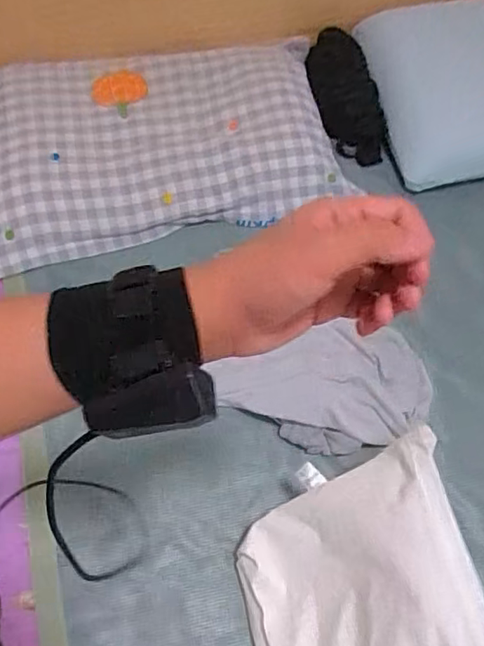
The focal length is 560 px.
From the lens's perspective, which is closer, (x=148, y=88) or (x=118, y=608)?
(x=118, y=608)

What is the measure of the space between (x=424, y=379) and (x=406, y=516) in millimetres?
376

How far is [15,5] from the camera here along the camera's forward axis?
4.031 ft

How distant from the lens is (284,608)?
2.232 feet

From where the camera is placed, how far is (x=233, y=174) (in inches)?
43.06

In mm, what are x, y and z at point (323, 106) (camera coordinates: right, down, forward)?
(162, -422, 1241)

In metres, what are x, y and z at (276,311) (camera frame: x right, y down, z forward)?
(0.019, -0.004, 0.313)

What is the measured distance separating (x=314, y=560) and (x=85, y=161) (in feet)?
2.675

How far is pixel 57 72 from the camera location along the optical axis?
118.6cm

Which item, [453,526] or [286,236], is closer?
[286,236]

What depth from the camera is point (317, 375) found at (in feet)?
2.859

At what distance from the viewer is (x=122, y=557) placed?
763 mm

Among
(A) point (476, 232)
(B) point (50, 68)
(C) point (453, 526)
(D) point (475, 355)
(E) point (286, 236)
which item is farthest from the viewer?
(B) point (50, 68)

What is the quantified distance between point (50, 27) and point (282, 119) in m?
0.540

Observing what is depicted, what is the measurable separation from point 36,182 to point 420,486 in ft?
2.706

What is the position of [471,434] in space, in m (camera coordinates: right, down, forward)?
(0.368, 0.184, 0.897)

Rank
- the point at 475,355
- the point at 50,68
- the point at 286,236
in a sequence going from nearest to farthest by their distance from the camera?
the point at 286,236 → the point at 475,355 → the point at 50,68

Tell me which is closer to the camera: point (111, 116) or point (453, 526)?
point (453, 526)

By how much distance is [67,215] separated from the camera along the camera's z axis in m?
1.053

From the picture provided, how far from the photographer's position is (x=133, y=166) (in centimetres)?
109.2

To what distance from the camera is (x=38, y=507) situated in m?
0.788

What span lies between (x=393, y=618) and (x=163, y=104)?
0.988 m

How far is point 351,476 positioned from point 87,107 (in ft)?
2.866
